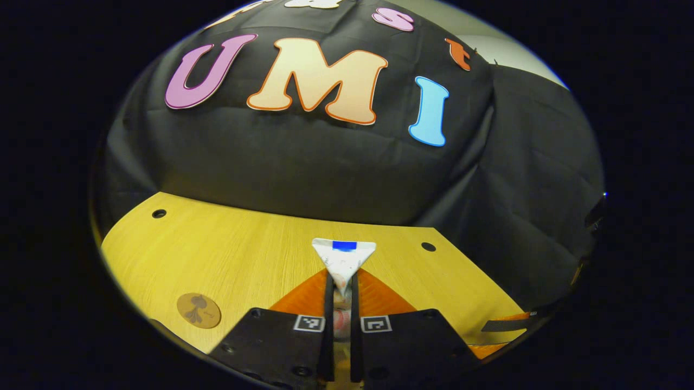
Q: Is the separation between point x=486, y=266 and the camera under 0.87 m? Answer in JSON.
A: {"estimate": true}
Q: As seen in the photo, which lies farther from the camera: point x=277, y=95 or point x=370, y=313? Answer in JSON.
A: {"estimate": "point x=277, y=95"}
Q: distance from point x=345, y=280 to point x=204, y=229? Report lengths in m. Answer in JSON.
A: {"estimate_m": 0.424}
